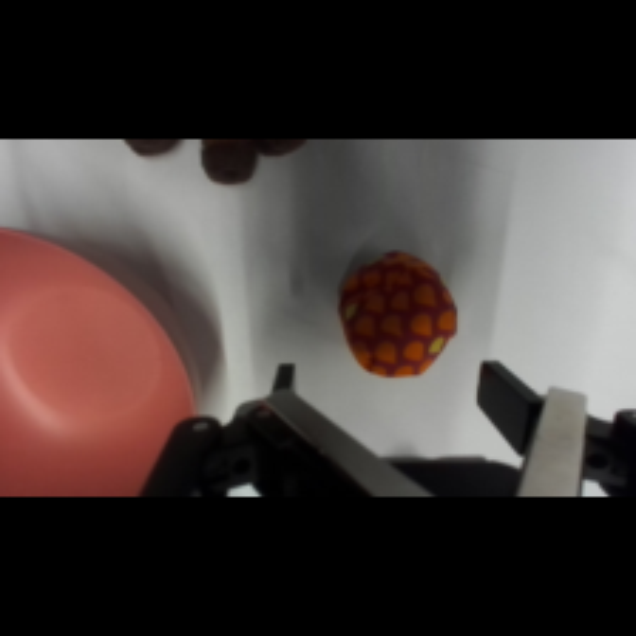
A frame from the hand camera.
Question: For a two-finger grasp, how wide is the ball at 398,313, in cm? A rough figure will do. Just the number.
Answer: 5

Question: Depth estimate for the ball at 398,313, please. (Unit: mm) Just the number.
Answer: 164

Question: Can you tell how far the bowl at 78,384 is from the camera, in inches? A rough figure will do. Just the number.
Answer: 9

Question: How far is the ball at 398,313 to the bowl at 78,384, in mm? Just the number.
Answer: 207

